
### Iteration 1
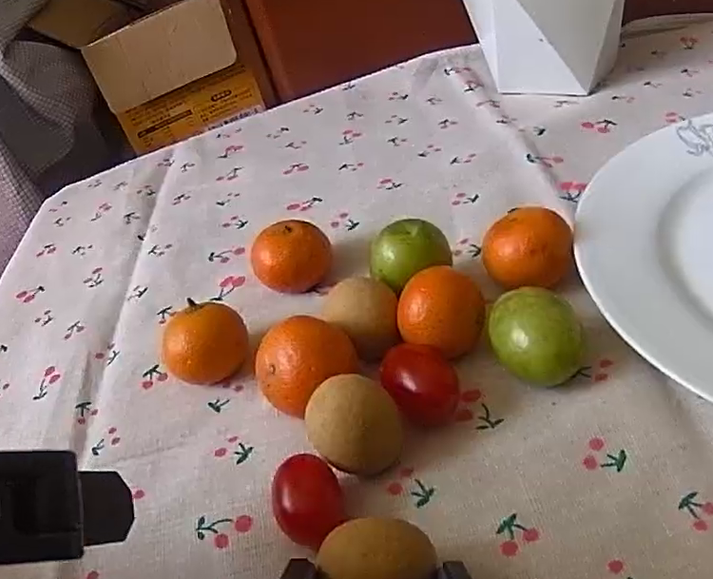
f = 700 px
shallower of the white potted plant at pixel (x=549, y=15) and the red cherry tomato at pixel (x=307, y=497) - The red cherry tomato
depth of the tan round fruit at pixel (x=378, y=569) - 13 cm

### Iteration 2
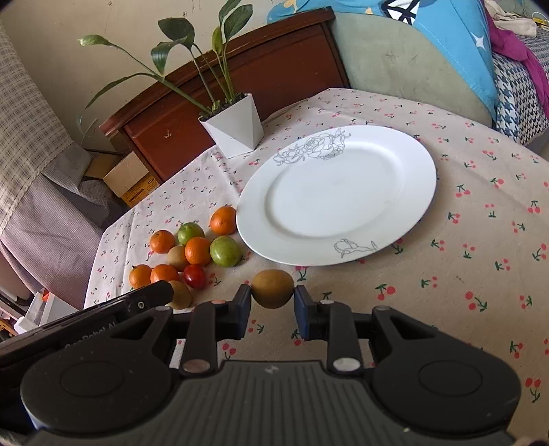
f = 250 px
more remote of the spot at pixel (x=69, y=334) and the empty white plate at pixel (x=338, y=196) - The empty white plate at pixel (x=338, y=196)

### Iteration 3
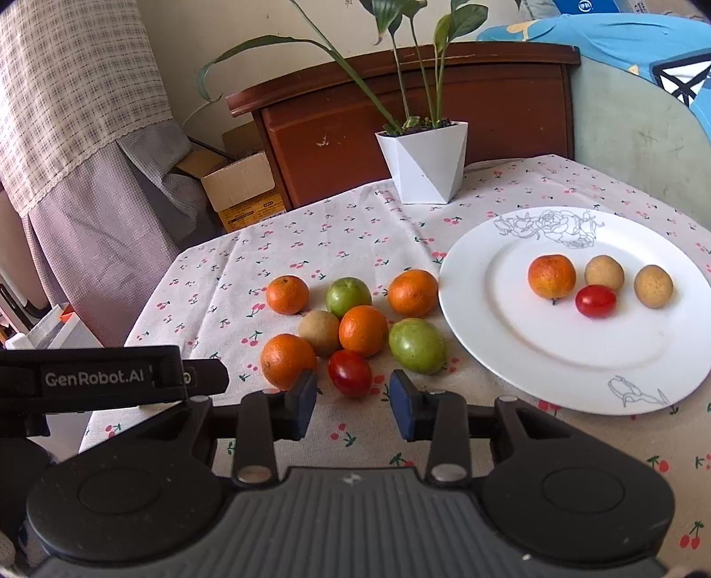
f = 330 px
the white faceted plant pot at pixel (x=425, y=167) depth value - 31 cm
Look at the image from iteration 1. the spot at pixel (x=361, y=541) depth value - 13 cm

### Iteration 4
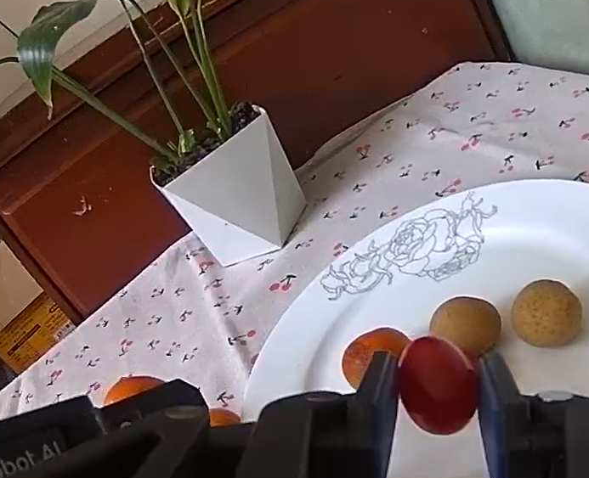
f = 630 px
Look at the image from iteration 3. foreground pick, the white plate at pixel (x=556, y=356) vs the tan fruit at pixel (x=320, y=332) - The white plate
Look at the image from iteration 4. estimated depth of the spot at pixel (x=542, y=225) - 28 cm
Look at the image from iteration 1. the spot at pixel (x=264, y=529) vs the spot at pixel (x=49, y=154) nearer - The spot at pixel (x=264, y=529)
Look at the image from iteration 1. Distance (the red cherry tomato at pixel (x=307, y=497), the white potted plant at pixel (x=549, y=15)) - 29 cm
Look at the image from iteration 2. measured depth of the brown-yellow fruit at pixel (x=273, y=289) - 13 cm
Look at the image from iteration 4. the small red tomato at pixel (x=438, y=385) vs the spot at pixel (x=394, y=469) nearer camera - The small red tomato at pixel (x=438, y=385)
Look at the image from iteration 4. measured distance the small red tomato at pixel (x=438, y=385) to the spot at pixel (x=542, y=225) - 18 cm
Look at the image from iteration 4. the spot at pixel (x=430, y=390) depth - 13 cm
